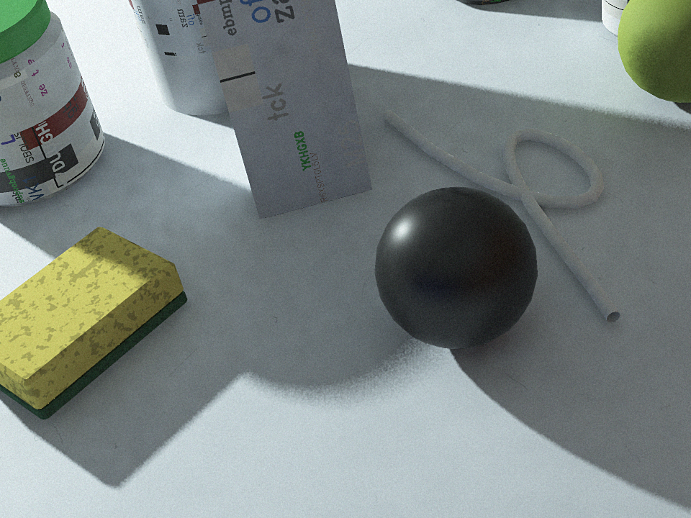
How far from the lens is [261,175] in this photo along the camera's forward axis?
0.54 m

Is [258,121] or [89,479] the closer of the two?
[89,479]

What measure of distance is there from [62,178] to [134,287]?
0.13 metres

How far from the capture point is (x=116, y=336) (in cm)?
48.9

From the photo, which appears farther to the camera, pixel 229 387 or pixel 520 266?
pixel 229 387

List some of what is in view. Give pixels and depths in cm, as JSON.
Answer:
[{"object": "sponge", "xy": [81, 318], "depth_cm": 48.4}]

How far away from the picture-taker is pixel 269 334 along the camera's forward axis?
492 mm

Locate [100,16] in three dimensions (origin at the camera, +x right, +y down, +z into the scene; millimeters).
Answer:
(-168, -167, 757)

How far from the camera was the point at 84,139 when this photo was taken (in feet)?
1.96

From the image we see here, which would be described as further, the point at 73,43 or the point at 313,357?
the point at 73,43

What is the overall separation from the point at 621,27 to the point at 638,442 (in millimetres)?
234

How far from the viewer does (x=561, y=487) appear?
40.5 cm

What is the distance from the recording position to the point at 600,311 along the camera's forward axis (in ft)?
1.53

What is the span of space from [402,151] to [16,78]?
7.84 inches

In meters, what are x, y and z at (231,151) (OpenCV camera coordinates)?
(-0.063, -0.059, 0.606)

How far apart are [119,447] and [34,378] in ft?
0.15

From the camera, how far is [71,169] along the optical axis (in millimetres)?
595

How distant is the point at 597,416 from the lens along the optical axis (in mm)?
426
